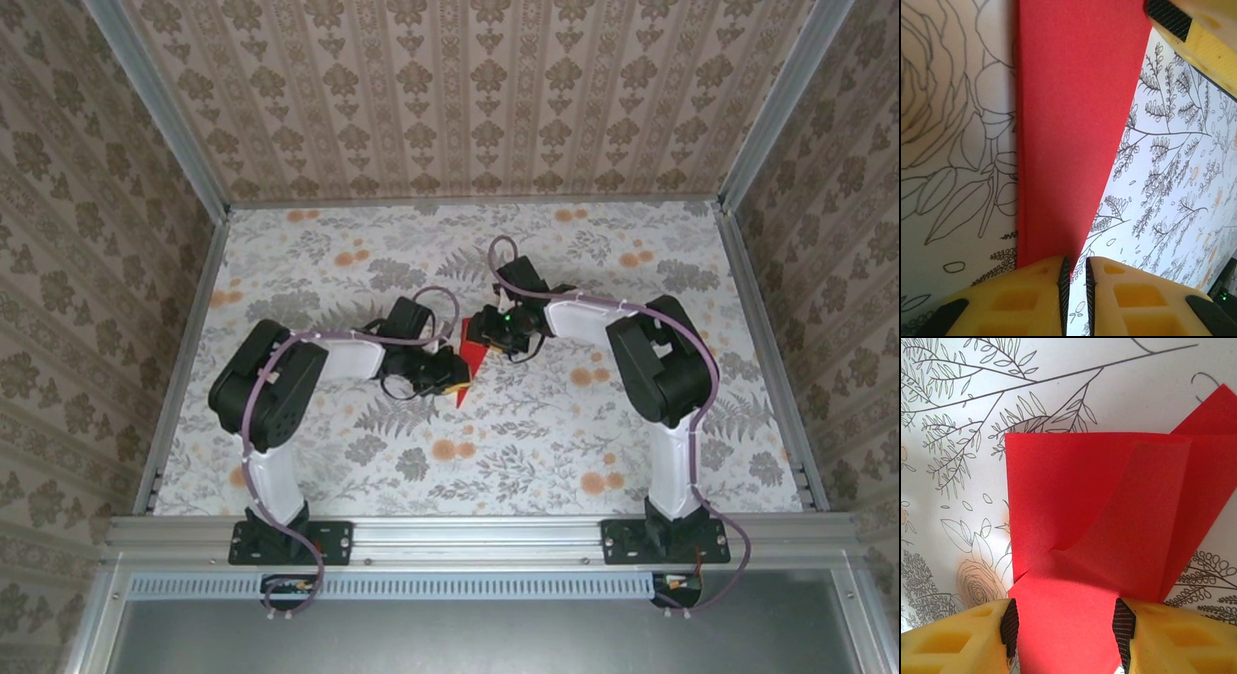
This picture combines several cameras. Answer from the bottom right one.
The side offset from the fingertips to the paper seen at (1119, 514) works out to 15 mm right.
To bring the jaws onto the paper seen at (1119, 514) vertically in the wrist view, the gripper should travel 35 mm up.
